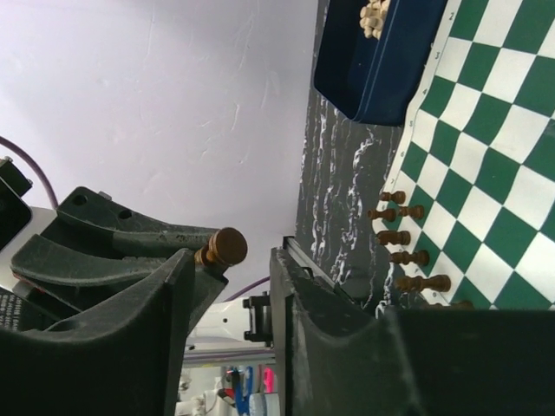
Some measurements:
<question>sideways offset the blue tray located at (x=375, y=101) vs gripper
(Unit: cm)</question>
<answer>right by 15.4 cm</answer>
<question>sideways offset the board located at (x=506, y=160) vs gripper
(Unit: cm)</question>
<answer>right by 21.6 cm</answer>
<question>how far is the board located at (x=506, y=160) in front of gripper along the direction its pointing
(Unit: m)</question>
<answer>0.140 m</answer>
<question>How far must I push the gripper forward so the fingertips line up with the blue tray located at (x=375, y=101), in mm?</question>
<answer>285 mm</answer>
